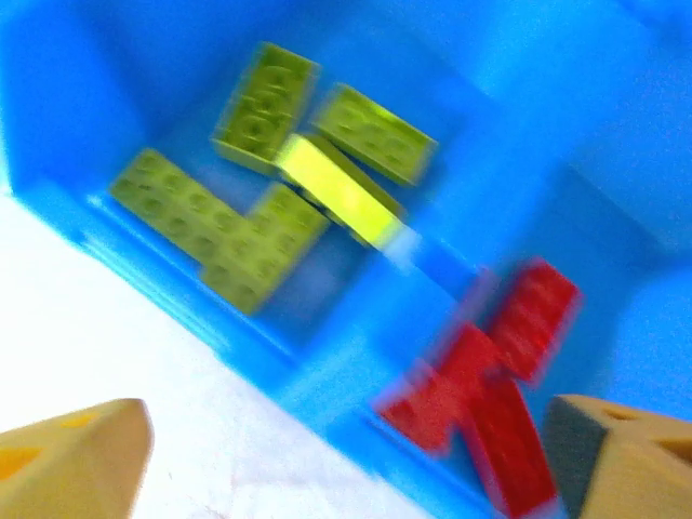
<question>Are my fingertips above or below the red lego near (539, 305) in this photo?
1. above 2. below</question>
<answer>2. below</answer>
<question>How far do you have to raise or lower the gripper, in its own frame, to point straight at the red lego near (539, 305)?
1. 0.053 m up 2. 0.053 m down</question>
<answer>2. 0.053 m down</answer>
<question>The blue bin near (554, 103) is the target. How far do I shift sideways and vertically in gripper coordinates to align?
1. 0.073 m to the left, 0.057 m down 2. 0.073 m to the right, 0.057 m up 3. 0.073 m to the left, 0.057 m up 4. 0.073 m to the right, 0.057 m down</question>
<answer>2. 0.073 m to the right, 0.057 m up</answer>
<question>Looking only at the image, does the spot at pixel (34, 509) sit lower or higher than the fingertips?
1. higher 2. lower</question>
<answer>2. lower</answer>
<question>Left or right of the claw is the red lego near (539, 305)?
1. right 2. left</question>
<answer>1. right</answer>
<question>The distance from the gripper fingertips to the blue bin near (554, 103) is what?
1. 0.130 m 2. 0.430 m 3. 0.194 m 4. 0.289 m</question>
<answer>1. 0.130 m</answer>
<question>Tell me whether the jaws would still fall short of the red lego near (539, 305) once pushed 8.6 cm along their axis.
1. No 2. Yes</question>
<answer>2. Yes</answer>
